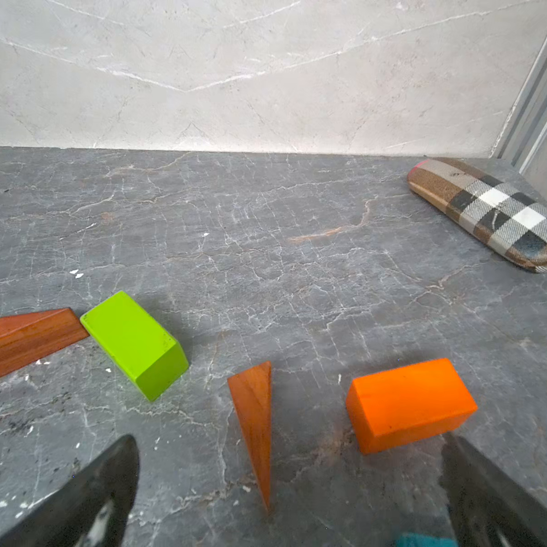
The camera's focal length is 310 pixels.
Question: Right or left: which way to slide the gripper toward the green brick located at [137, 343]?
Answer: left

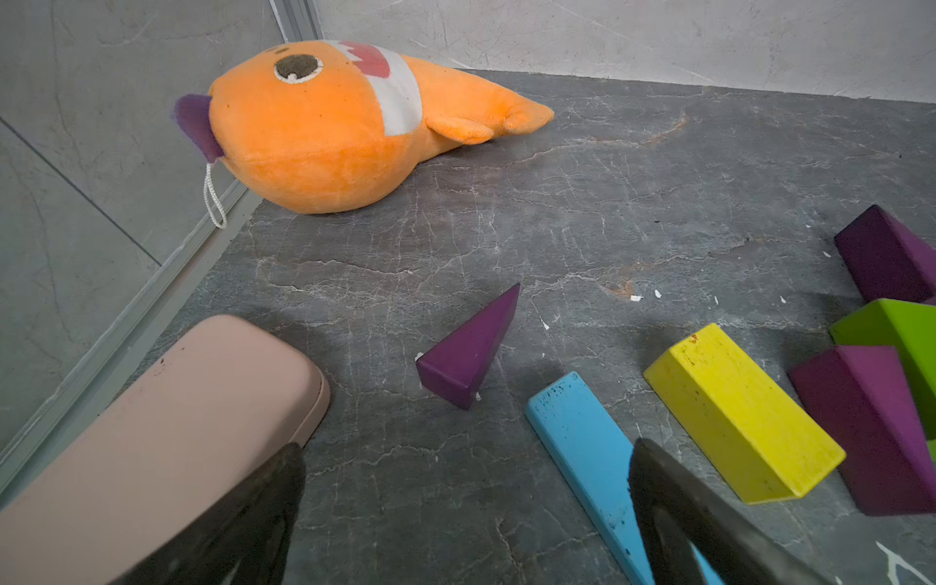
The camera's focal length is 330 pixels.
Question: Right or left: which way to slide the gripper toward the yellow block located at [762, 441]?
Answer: right

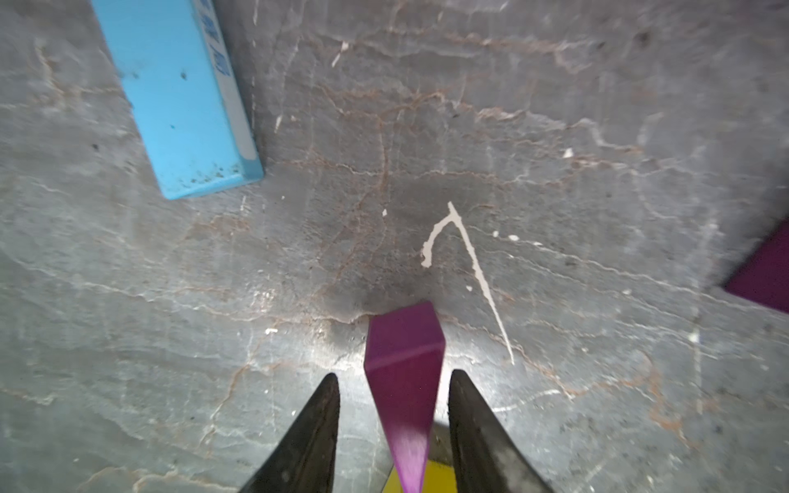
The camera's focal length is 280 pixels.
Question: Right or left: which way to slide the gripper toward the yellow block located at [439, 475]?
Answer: right

